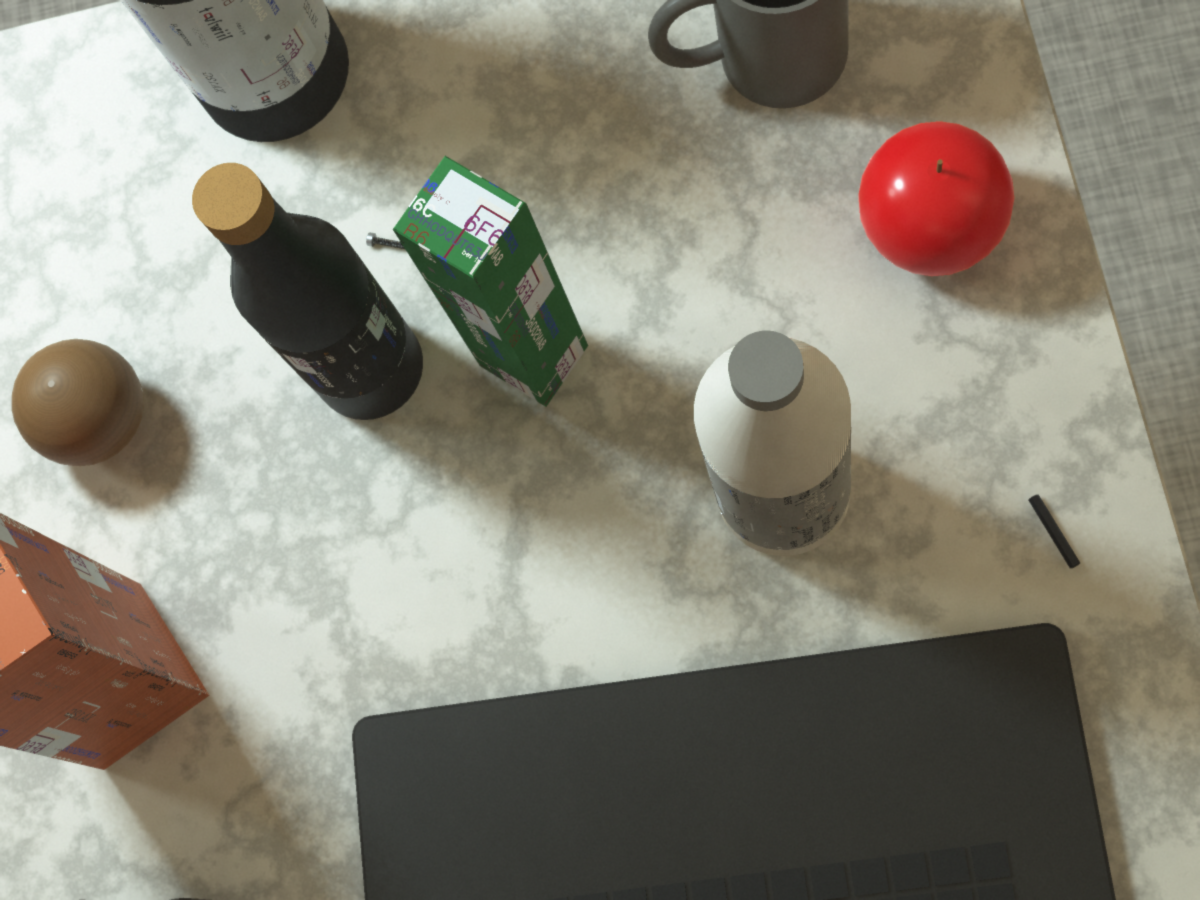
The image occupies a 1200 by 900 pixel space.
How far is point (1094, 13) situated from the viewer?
1926 millimetres

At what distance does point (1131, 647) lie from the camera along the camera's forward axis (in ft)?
2.889

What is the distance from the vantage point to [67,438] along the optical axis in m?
0.924

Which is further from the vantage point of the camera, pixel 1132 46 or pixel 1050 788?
pixel 1132 46

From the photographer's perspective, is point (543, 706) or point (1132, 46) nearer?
point (543, 706)

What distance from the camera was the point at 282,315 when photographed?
2.685 ft

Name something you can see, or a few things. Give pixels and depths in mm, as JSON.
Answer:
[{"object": "mug", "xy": [765, 46], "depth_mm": 912}]

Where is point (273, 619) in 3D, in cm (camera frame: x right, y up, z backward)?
(-16.9, -8.8, -94.1)

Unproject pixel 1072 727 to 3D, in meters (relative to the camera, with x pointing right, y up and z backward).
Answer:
(0.224, -0.132, -0.863)

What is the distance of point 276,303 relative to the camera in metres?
0.811

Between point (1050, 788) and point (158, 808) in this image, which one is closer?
point (1050, 788)

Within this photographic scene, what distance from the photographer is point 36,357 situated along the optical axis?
3.059ft

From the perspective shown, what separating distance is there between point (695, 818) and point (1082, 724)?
0.190m

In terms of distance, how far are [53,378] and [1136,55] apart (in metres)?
1.351

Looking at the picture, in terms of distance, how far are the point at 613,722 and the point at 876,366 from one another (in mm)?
227

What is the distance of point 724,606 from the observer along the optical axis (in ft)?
2.992

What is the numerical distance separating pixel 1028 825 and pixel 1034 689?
0.211 ft

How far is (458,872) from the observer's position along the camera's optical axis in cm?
88.3
